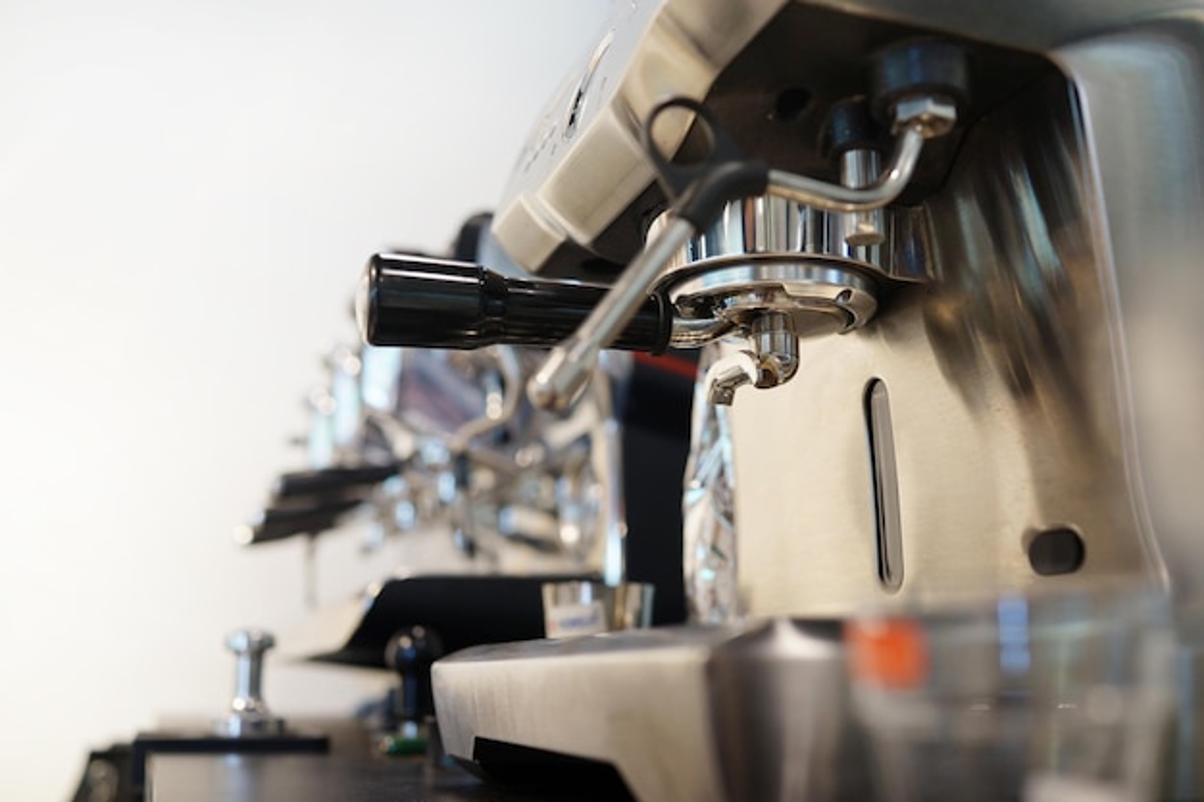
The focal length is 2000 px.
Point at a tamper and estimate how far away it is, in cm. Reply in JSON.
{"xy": [410, 689], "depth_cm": 120.5}
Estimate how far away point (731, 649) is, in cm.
62.2
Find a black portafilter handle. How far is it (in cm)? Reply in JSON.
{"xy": [487, 308], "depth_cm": 79.7}
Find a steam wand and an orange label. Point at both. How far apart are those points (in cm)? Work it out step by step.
Steam wand: pixel (704, 206), depth ≈ 67.4 cm
Orange label: pixel (887, 652), depth ≈ 60.0 cm
Offset in the image plane ≈ 15.0 cm
Depth offset = 67.4 - 60.0 = 7.4 cm
Distance = √(offset in the image plane² + depth offset²) = √(15.0² + 7.4²) = 16.7 cm
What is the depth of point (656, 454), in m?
1.386
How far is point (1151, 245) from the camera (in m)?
0.712
